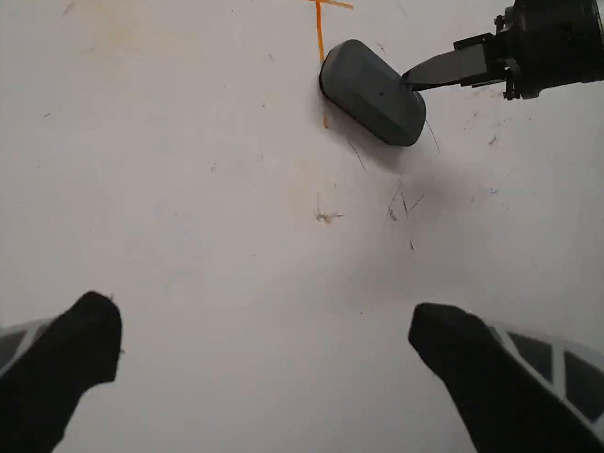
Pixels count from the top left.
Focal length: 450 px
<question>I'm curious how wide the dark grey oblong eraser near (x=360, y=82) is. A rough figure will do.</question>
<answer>6 cm</answer>
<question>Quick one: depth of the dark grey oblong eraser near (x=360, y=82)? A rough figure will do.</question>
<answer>40 cm</answer>
